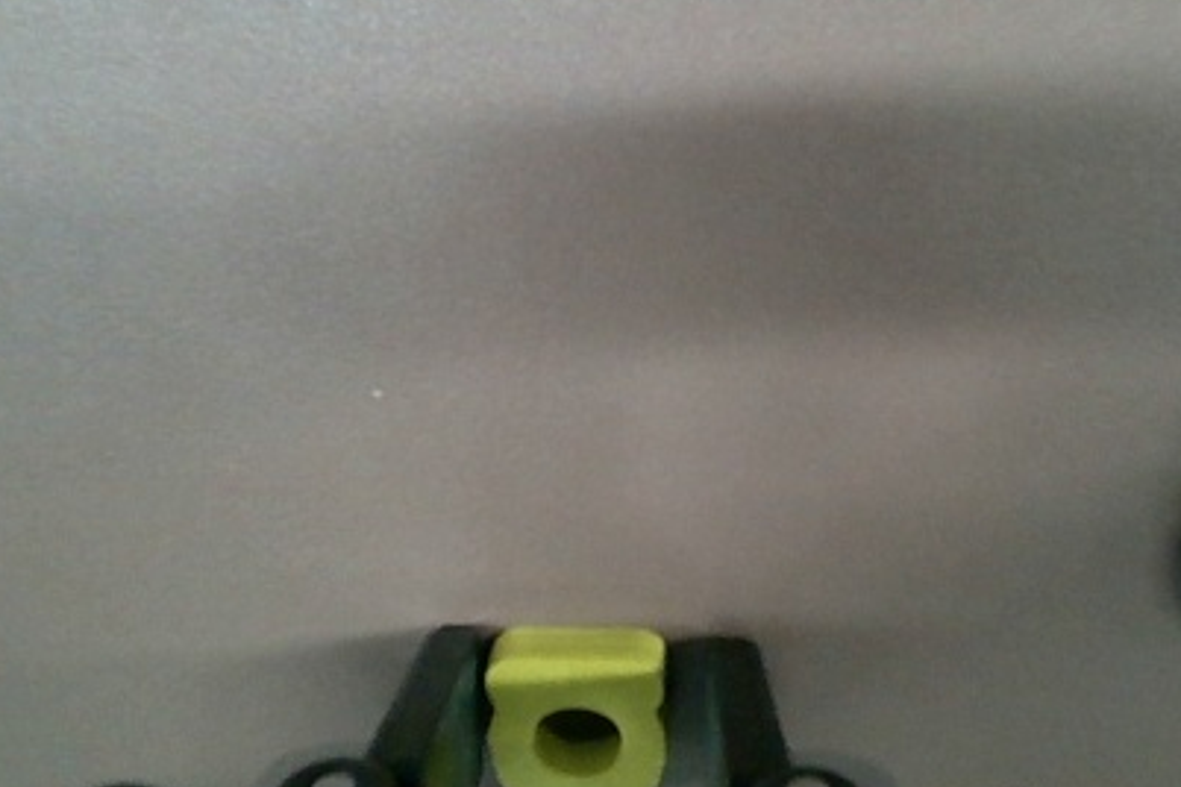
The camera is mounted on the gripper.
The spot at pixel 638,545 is 0.0 cm above the tabletop.
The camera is 14.1 cm above the tabletop.
